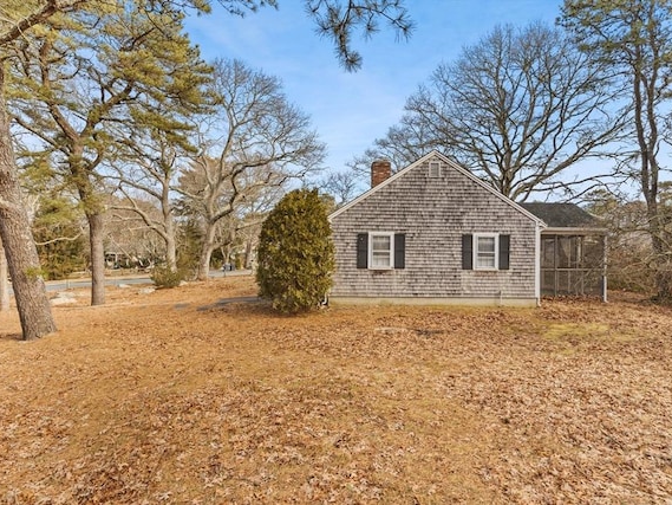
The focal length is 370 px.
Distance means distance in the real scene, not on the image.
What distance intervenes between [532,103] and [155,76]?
1918 cm

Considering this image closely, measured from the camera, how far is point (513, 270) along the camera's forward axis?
13591mm

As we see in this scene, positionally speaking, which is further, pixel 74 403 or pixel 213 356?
pixel 213 356

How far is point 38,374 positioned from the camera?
663 cm

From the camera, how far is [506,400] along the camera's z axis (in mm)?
5378

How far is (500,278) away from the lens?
13578 mm

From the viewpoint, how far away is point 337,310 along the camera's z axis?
12.8 m

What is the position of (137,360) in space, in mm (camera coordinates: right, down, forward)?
(-3974, 2152, 7377)

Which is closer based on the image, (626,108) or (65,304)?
(65,304)

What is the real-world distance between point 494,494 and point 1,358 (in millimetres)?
9133

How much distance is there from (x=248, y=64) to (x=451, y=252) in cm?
1955

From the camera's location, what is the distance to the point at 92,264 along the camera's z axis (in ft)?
50.2

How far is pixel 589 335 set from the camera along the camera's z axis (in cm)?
940

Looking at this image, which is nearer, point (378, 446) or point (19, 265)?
point (378, 446)

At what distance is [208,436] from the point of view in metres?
4.27

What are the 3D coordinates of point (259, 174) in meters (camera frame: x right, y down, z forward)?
(-6.59, -6.71, 31.58)

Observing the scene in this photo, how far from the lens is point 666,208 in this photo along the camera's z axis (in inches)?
444

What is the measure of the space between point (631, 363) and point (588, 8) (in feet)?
49.6

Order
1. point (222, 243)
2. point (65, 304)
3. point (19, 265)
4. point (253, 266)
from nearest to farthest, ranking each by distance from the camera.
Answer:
point (19, 265) < point (65, 304) < point (222, 243) < point (253, 266)

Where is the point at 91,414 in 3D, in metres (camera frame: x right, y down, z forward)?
(-3.37, 2.23, 5.08)

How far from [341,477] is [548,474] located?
2.07 m

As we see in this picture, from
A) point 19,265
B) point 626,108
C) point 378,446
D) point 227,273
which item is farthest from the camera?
point 227,273

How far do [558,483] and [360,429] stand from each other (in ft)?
6.72
